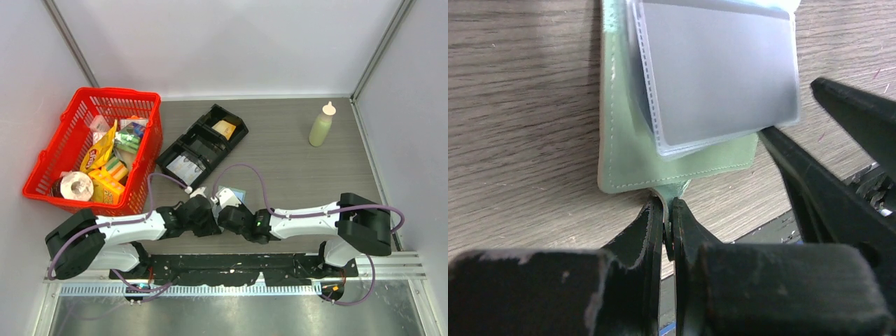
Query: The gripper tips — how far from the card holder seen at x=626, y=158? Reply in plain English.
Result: The gap between the jaw tips and the card holder seen at x=626, y=158 is about 43 mm.
